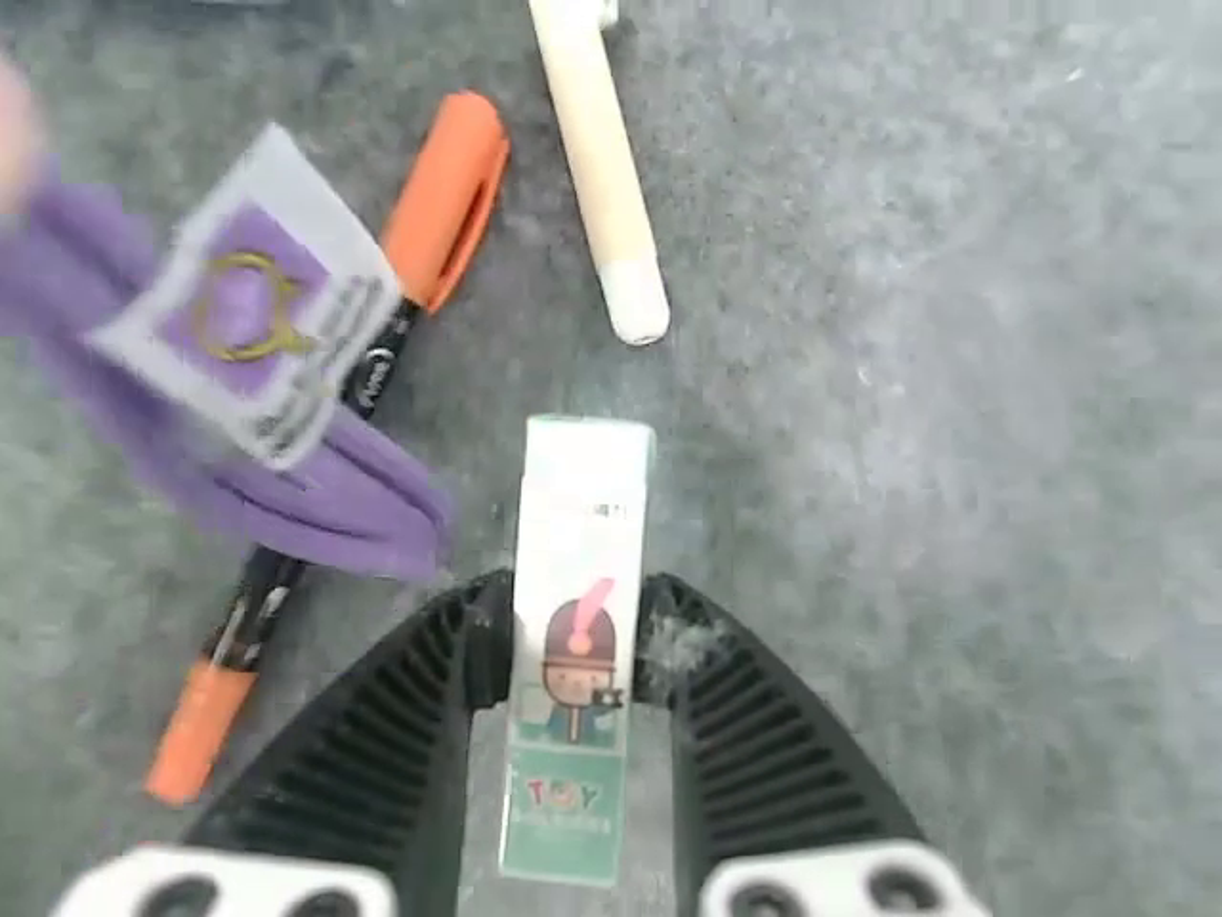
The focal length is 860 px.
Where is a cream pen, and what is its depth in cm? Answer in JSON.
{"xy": [596, 161], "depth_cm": 17.2}
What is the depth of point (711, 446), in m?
0.18
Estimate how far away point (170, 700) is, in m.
0.17
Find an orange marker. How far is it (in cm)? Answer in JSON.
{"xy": [430, 213], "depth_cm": 16.3}
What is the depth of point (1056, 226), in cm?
18.5
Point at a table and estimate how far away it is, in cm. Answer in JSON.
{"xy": [955, 383], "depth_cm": 18.0}
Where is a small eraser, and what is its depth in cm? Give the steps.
Position in the image: (583, 505)
Edge pixels: (554, 882), (590, 419)
Apparent size = sqrt((590 - 554)^2 + (882 - 419)^2) = 464 px
Real size: about 6.8 cm
Distance = focal length * real size / apparent size = 860 * 6.8 / 464 = 12.6 cm
